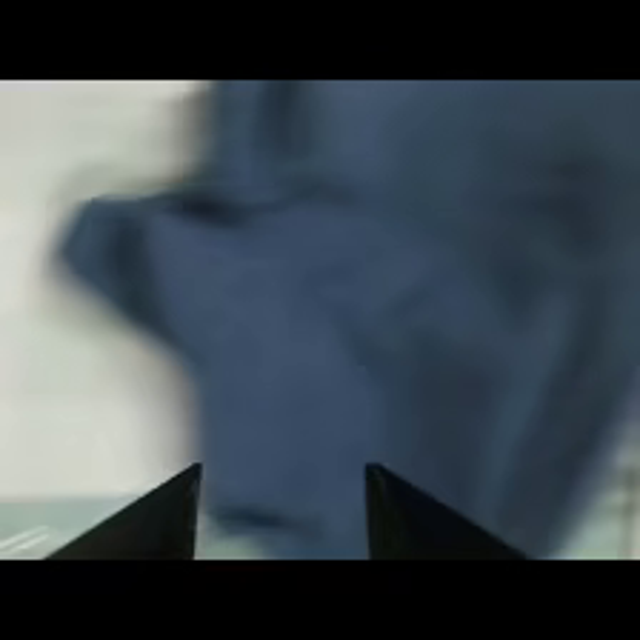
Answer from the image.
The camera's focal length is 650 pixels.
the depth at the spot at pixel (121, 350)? Roughly 0.331 m
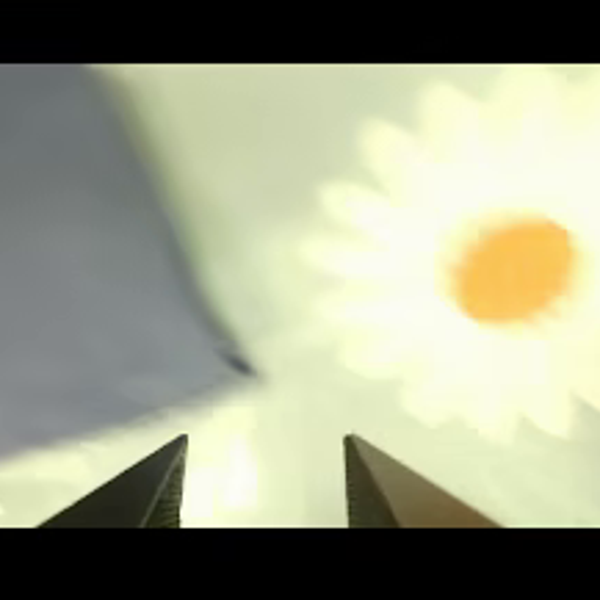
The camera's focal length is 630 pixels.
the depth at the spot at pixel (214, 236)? Roughly 0.252 m
